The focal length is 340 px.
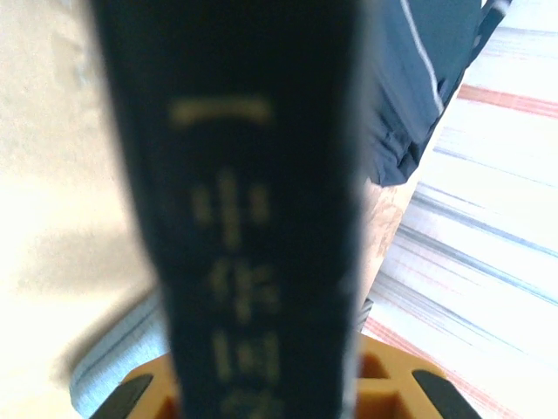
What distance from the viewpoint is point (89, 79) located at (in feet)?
0.53

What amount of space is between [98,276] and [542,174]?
2.275ft

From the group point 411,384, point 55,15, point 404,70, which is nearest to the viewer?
point 411,384

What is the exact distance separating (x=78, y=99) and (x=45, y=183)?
0.147ft

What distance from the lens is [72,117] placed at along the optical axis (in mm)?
163

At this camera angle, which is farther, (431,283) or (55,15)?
(431,283)

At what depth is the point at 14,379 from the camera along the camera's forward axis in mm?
197

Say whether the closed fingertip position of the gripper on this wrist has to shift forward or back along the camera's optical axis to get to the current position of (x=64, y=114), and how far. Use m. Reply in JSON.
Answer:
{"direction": "forward", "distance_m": 0.067}

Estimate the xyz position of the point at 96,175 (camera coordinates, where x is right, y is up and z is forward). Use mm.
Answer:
(-97, 18, 184)

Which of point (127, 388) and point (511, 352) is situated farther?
point (511, 352)

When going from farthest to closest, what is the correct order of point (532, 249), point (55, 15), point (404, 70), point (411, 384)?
point (532, 249) → point (404, 70) → point (55, 15) → point (411, 384)

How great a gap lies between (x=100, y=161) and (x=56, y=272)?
6.9cm

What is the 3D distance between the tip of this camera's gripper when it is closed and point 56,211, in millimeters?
145

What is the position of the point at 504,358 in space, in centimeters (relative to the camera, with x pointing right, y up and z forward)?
(42.3, -27.9, 62.1)

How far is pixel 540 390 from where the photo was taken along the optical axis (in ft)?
1.94

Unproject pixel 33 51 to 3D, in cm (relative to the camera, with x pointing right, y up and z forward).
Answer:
(-10.2, 6.6, 14.2)

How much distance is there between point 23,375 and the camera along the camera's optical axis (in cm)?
20.0

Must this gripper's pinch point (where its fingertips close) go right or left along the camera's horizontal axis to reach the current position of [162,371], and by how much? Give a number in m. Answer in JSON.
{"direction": "left", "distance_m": 0.023}

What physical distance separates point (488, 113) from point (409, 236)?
0.916ft

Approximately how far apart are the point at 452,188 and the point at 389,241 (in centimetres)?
16.7

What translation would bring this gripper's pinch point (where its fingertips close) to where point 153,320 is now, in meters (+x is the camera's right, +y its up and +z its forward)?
(-0.085, -0.044, 0.139)

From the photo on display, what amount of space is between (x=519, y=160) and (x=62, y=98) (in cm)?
70.1

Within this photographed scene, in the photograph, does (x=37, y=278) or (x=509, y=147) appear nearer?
(x=37, y=278)

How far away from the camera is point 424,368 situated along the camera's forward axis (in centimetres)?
6.4

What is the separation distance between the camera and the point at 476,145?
644 mm

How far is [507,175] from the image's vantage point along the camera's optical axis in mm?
615

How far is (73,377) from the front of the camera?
0.22 m
